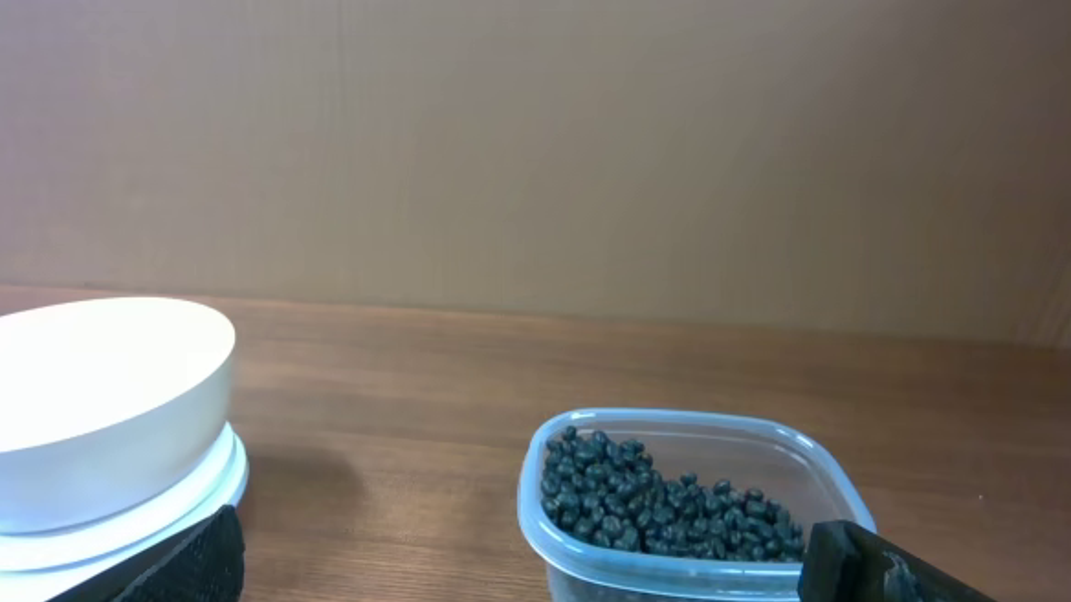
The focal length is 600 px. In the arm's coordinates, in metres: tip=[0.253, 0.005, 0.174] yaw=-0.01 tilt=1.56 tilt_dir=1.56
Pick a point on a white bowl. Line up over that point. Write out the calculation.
White bowl: pixel (81, 390)
Spot straight below the gripper: below the image
Gap right in the image ≈ -0.281 m
Gap up in the image ≈ 0.245 m
Image right, in the arm's axes = (cos(yaw), sin(yaw)) = (cos(-0.01), sin(-0.01)) = (1.000, -0.010)
Image up, in the arm's axes = (-sin(yaw), cos(yaw)) = (0.010, 1.000)
Move = gap right · image right + gap up · image up = -0.281 · (1.000, -0.010) + 0.245 · (0.010, 1.000) = (-0.279, 0.248) m
Goal = tip + move = (0.253, 0.005) + (-0.279, 0.248) = (-0.026, 0.253) m
Length of the move = √((-0.279)² + 0.248²) = 0.373 m
Lined up before the move (within 0.02 m)? 0.373 ≥ 0.02, so no
